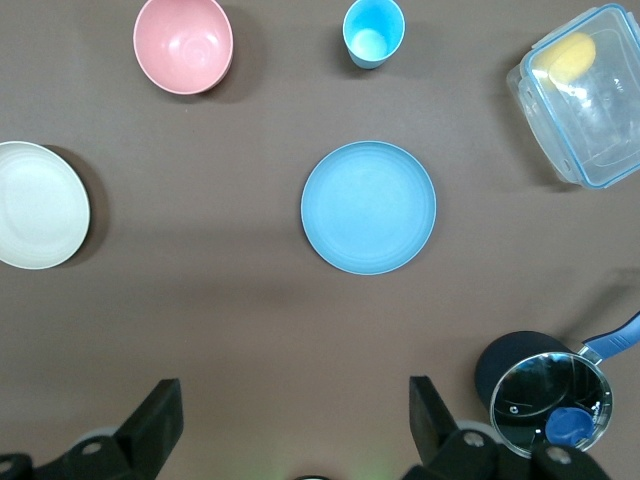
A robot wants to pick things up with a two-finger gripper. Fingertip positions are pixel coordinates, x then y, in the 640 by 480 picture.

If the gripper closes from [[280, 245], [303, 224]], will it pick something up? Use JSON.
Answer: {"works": false, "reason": "finger_hits_object"}

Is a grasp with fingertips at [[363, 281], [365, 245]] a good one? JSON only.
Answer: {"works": true}

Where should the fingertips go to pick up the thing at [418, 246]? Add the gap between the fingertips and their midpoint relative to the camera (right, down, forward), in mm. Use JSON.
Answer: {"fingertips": [[312, 254], [336, 234]], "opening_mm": 49, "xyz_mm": [3, 5, 606]}

